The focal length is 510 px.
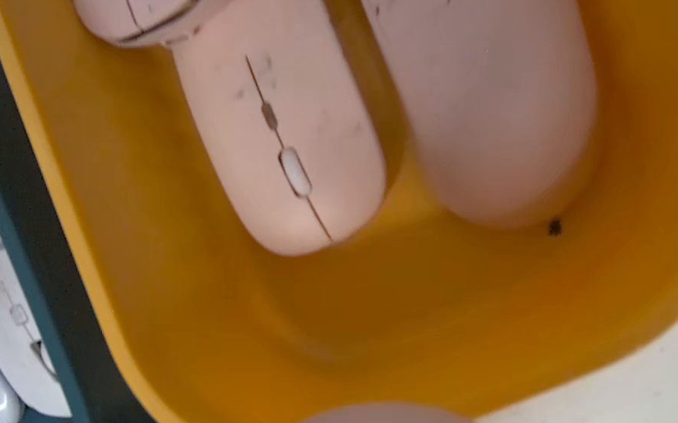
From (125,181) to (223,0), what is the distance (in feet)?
0.199

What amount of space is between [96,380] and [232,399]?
1.55 inches

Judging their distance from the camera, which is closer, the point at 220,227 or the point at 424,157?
the point at 424,157

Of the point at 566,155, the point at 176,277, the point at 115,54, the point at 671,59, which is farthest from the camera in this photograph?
the point at 115,54

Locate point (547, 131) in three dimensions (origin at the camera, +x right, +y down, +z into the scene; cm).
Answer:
(5.9, -2.1, 14.2)

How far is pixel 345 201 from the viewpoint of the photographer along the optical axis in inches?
6.69

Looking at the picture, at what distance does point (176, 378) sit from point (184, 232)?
1.99 inches

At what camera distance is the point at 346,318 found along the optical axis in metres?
0.186

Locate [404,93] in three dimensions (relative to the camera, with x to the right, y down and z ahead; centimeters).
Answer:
(2.1, -3.2, 15.8)

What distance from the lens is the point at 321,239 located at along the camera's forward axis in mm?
176

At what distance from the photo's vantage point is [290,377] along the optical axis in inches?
6.69

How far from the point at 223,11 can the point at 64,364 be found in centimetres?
11.1

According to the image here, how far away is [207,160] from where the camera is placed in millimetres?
201

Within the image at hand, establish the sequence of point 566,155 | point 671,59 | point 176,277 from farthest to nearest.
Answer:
point 176,277, point 566,155, point 671,59

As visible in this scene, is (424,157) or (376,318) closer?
(424,157)

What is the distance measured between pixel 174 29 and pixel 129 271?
0.072 meters

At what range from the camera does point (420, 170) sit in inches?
7.12

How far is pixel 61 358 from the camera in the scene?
146 mm

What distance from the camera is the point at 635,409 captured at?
156 mm

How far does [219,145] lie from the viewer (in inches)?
7.00

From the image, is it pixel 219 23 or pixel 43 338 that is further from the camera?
pixel 219 23

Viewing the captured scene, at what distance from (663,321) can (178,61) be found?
0.165 meters

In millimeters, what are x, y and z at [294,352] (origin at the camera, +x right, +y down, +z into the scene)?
(-15, 49, 186)
